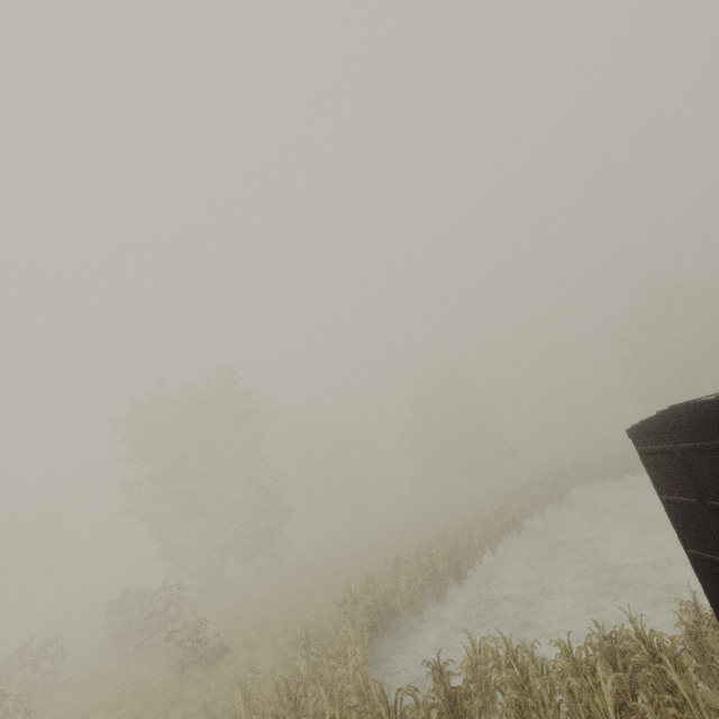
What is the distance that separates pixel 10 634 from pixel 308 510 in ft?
103

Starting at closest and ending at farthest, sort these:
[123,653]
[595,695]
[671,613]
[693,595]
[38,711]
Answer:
[595,695], [693,595], [671,613], [38,711], [123,653]

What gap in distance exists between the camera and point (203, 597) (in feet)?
86.8

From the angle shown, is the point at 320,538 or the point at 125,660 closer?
the point at 125,660

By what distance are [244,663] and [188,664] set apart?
11.5 ft

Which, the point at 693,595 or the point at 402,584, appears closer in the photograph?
the point at 693,595

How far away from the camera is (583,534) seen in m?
20.2

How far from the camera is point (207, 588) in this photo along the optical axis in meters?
26.6

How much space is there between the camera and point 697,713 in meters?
5.76

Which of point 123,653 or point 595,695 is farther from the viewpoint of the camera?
point 123,653

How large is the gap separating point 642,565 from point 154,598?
74.0 ft

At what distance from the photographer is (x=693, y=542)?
19.2 ft

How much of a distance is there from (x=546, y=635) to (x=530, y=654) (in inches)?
204

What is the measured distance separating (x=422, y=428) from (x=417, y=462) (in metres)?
7.20

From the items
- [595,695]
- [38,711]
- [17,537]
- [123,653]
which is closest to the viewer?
[595,695]

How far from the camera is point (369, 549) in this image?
28.3 metres

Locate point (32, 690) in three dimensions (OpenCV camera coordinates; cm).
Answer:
(-1409, 1424, 1547)

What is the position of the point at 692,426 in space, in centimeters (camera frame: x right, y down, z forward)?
(480, 96, 518)

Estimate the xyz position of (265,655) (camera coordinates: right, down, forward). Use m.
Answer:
(-3.60, 11.37, 13.81)
